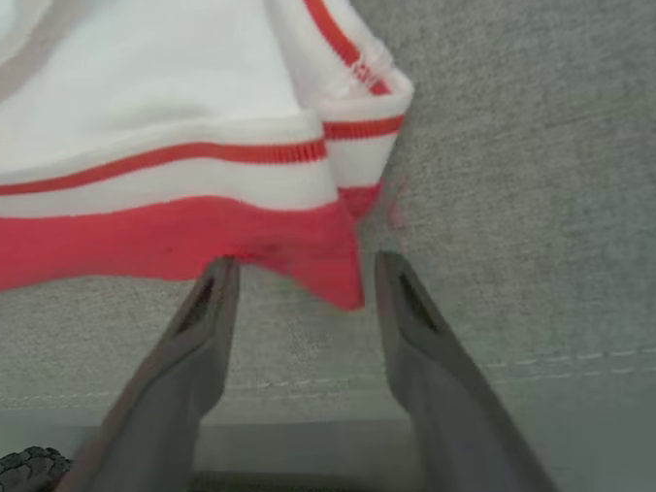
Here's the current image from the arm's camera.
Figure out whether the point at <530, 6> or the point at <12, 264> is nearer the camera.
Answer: The point at <530, 6>, it seems.
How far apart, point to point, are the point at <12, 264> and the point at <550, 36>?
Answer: Close to 15.2 cm.
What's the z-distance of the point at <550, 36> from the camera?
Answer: Looks like 8.8 cm.
